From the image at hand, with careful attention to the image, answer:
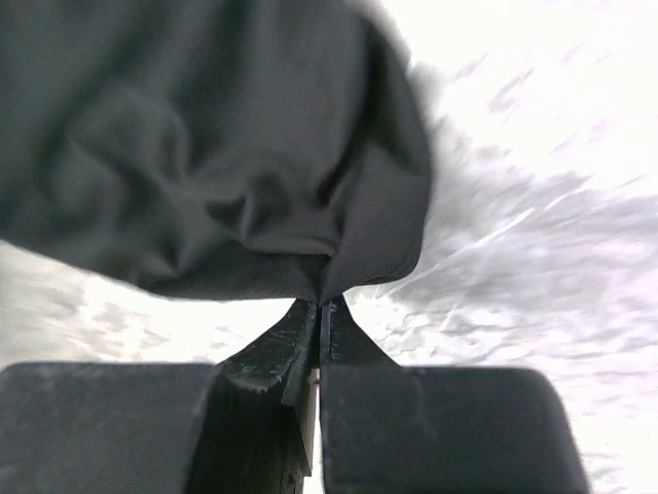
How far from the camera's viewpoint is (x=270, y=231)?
7.82 inches

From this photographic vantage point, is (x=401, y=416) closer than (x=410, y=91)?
Yes

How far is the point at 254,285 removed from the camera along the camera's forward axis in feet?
0.68

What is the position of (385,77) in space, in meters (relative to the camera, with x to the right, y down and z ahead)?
(0.022, -0.079, 0.189)

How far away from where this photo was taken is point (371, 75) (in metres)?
0.19

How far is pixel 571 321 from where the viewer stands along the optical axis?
0.695 ft

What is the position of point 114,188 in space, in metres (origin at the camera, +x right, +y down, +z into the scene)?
(-0.111, -0.028, 0.201)

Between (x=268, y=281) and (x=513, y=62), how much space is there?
0.517 feet

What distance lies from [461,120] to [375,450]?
189 millimetres

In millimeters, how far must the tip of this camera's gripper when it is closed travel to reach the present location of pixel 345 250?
52

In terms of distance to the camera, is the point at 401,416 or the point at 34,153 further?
the point at 34,153

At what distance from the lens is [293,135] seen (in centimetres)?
19.5

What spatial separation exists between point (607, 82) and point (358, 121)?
118mm

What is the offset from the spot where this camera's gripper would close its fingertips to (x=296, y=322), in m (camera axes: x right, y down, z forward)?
(-0.005, 0.002, -0.044)

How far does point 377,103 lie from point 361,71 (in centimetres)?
1.6

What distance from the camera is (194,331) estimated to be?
222mm

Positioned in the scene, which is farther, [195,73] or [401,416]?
[195,73]

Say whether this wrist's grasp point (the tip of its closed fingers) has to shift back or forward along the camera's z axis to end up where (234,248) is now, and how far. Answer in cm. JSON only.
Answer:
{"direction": "forward", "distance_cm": 5.5}

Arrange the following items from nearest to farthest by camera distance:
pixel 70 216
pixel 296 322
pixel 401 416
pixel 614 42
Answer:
pixel 401 416
pixel 296 322
pixel 614 42
pixel 70 216

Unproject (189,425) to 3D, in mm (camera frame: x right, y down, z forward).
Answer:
(-11, 14, 31)

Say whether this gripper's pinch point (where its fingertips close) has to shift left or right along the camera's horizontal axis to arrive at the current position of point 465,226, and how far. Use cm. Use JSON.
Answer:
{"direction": "right", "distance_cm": 7.0}

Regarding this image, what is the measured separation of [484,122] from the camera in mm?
194

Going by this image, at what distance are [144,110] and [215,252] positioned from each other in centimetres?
7.7

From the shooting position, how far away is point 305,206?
0.654ft

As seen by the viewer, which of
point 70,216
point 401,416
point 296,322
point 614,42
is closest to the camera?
point 401,416

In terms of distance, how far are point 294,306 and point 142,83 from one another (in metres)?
0.14

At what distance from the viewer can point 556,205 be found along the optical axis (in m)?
0.20
